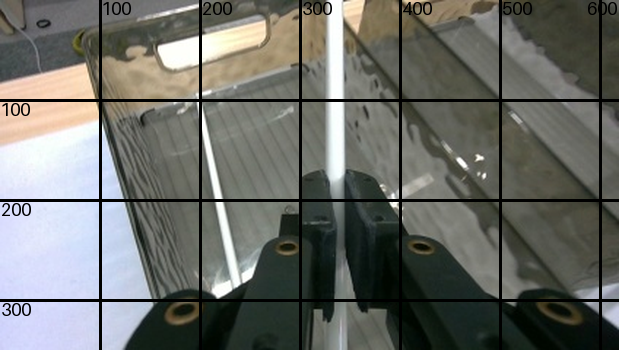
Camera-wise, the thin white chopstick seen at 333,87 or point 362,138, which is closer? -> The thin white chopstick seen at 333,87.
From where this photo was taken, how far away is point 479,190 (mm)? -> 154 mm.
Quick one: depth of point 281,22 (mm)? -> 245 mm.
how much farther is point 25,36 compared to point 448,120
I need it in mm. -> 976 mm.
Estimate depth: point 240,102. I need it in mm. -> 265 mm.
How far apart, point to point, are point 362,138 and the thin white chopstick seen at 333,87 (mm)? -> 156 mm.
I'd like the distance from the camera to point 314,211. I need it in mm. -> 79 mm.
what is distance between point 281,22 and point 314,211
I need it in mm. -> 211 mm.
